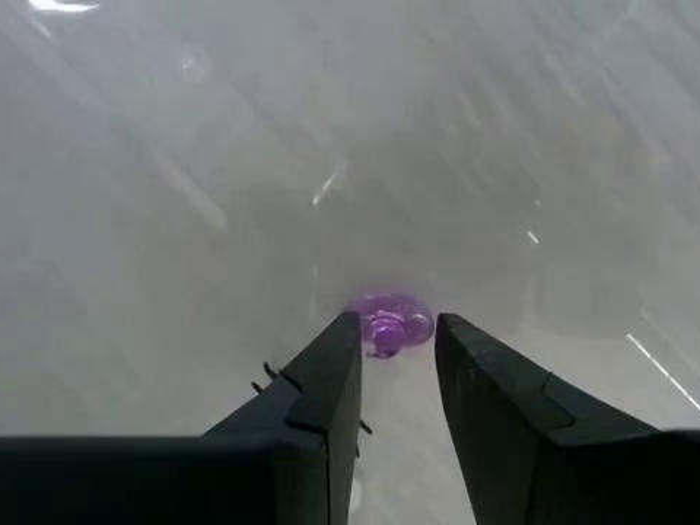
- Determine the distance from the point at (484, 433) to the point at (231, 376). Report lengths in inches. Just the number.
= 3.2
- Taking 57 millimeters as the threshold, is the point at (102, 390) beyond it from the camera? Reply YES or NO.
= YES.
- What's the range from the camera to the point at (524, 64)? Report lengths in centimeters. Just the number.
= 10.8
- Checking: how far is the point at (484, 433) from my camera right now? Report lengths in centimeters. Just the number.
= 7.8
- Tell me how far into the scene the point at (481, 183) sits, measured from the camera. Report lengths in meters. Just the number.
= 0.116
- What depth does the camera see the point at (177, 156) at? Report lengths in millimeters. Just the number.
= 123
